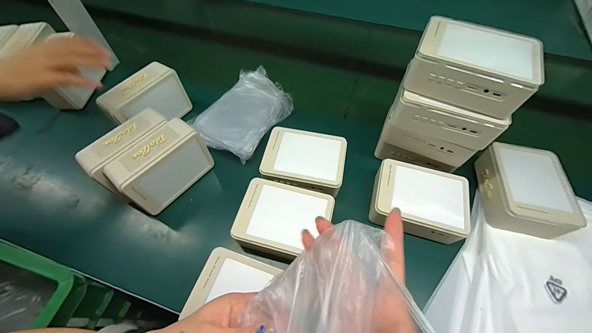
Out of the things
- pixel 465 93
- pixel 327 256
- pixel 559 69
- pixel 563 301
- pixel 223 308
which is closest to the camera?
pixel 327 256

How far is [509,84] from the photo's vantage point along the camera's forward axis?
0.293 meters

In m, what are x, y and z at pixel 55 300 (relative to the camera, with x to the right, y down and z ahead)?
(-0.290, 0.162, 0.305)

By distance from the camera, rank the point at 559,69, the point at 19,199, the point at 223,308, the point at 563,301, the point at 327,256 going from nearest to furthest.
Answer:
the point at 327,256
the point at 223,308
the point at 563,301
the point at 19,199
the point at 559,69

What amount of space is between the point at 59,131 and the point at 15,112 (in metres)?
0.080

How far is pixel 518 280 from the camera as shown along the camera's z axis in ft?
1.207

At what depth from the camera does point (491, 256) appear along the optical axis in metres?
0.381

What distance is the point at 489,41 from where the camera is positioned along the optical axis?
333 millimetres

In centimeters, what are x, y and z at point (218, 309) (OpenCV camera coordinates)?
(-7.3, 13.5, 23.8)

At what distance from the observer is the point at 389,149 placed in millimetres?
467

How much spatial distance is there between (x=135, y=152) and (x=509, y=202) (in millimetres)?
567

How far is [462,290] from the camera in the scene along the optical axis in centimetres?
37.7

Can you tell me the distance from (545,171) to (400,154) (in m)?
0.226

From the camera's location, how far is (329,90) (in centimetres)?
68.2

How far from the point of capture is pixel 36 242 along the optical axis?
57.4 centimetres

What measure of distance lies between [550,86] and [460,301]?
72.4 cm

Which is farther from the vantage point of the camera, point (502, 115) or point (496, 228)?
point (496, 228)

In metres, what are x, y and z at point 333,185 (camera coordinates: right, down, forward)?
(0.062, 0.031, 0.414)

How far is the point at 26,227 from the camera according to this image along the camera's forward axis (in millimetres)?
562

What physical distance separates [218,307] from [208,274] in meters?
0.110

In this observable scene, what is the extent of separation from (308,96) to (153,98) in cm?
36.1

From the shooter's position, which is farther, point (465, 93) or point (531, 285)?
point (531, 285)

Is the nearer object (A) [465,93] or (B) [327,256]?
(B) [327,256]
